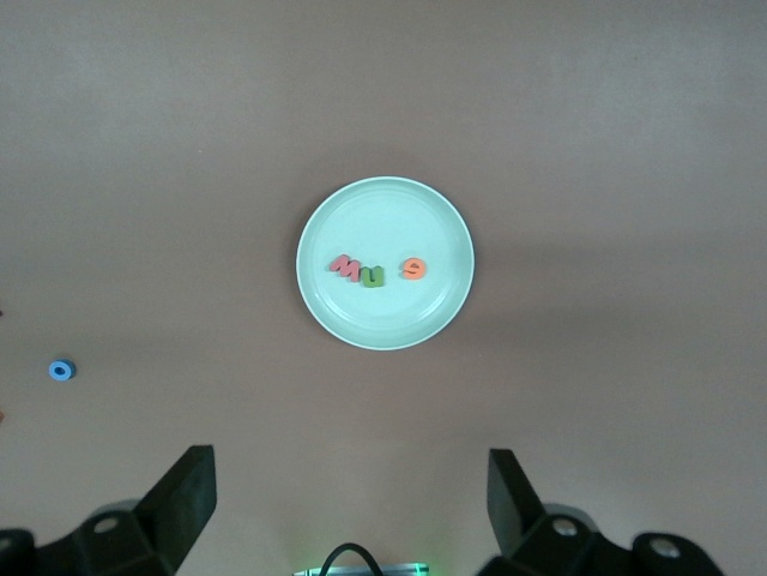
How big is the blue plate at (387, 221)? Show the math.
True size ≈ 19.8 cm
Edges: (322, 325), (447, 201)
Size in pixels = √((447 - 322)² + (325 - 201)²) = 176 px
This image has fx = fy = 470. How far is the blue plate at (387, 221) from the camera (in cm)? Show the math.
Distance = focal length · true size / size in pixels = 470 · 19.8 / 176 = 52.9 cm
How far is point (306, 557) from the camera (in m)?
0.653
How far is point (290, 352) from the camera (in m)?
0.565
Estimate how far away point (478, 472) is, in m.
0.631
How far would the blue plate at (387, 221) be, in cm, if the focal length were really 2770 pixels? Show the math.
Distance = focal length · true size / size in pixels = 2770 · 19.8 / 176 = 311.6 cm
